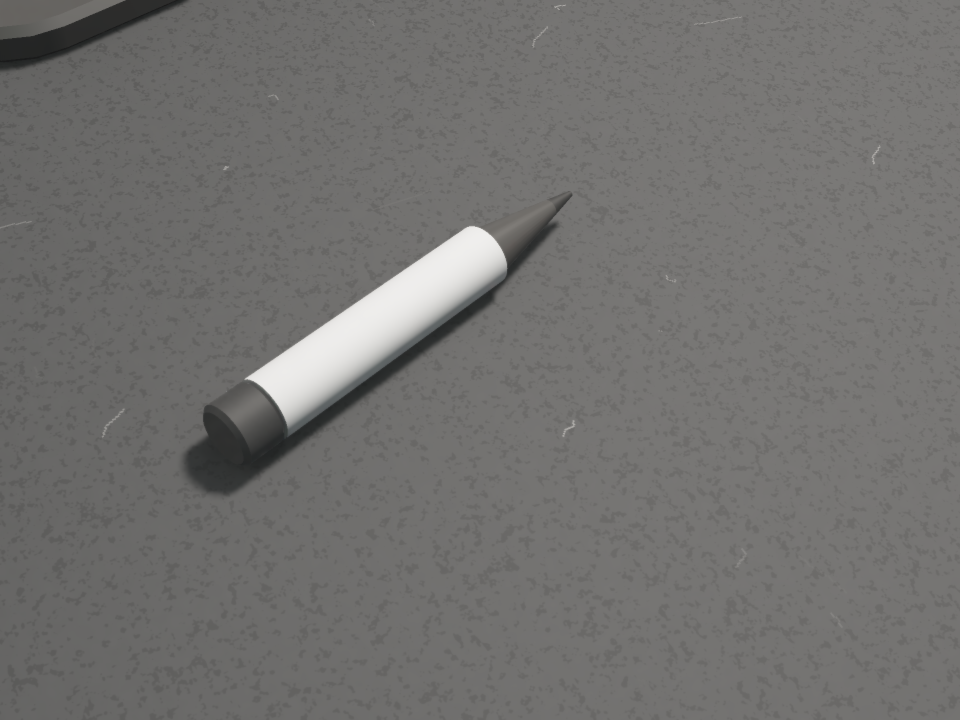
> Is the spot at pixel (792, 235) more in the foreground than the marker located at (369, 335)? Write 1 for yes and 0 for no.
0
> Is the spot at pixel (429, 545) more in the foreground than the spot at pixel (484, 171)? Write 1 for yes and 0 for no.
1
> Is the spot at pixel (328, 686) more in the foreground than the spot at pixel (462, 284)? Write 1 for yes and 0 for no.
1
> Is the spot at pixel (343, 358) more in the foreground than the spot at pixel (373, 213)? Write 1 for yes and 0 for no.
1
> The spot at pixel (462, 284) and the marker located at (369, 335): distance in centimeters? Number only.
2.4
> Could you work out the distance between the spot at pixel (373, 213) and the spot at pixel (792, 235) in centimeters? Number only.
9.5
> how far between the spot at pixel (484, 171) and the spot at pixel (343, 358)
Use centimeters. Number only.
7.5
